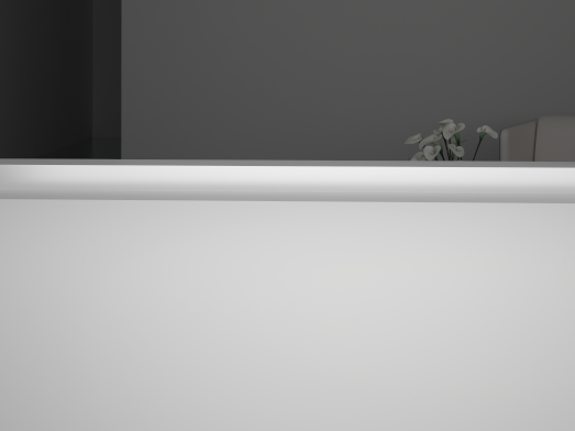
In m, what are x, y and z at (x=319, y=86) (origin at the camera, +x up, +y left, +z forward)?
(1.04, -0.26, 7.87)

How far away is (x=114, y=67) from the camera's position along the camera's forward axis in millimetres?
12009

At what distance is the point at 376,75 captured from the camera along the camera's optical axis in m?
7.81

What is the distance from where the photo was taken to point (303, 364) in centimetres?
267

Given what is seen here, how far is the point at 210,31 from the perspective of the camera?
786cm

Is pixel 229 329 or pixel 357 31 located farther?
pixel 357 31

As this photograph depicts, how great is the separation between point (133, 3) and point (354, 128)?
2.09 m

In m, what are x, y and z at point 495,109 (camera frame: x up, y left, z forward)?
(0.84, -1.68, 7.78)

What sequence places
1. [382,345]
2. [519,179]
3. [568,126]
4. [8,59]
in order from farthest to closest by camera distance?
[8,59]
[568,126]
[382,345]
[519,179]

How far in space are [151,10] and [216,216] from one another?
5.59 m

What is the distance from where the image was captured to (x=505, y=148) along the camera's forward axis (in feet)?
19.6

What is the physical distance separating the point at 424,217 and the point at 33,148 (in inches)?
320

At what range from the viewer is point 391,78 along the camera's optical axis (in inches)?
307

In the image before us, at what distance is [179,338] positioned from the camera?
2.68 metres

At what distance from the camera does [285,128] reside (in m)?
7.95

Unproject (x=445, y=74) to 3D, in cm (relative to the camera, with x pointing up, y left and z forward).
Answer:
(113, -128, 776)

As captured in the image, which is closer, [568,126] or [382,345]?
[382,345]

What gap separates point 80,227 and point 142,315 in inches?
11.2

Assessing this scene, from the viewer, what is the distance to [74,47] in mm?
11243

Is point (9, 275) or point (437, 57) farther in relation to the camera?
point (437, 57)

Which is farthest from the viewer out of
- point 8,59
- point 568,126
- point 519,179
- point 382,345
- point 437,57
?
point 8,59

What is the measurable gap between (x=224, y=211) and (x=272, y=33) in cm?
541

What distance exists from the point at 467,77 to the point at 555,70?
0.71 metres
